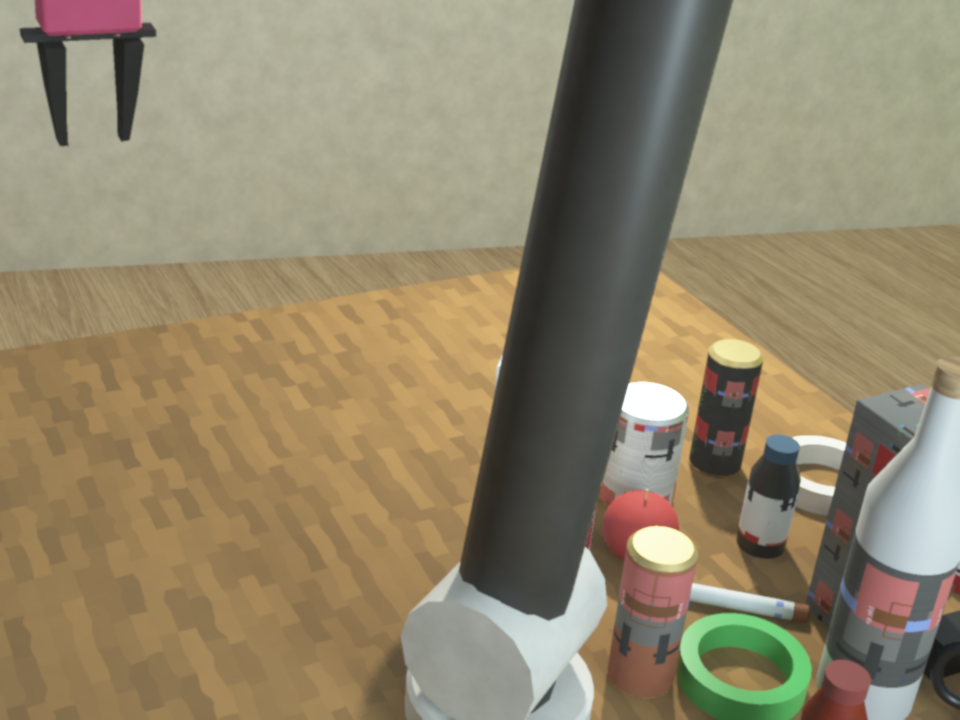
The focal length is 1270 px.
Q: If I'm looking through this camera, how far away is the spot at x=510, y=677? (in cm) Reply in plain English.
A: Looks like 86.7 centimeters.
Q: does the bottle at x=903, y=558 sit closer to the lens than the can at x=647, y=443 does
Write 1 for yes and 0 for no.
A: 1
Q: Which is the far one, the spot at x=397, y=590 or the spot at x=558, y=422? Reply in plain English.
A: The more distant is the spot at x=397, y=590.
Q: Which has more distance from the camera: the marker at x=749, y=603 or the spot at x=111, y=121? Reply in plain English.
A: The spot at x=111, y=121 is farther.
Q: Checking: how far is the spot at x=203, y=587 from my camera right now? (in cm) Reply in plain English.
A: 107.6 centimeters or so.
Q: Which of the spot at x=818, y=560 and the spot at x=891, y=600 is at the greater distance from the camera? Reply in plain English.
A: The spot at x=818, y=560, by depth.
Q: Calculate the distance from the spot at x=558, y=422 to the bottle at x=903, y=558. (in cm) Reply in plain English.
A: Straight line: 30.5 centimeters.
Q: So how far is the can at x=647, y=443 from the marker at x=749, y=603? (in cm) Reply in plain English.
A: I get 16.9 centimeters.
